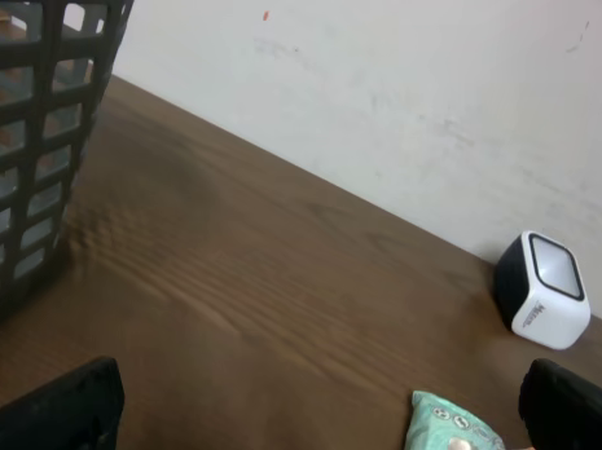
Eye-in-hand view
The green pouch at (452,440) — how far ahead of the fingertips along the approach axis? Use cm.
12.3 cm.
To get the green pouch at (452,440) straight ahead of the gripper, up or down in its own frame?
Down.
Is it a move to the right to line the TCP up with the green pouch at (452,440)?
Yes.
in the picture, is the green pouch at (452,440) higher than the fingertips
No.
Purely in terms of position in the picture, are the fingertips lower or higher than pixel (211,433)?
Higher.
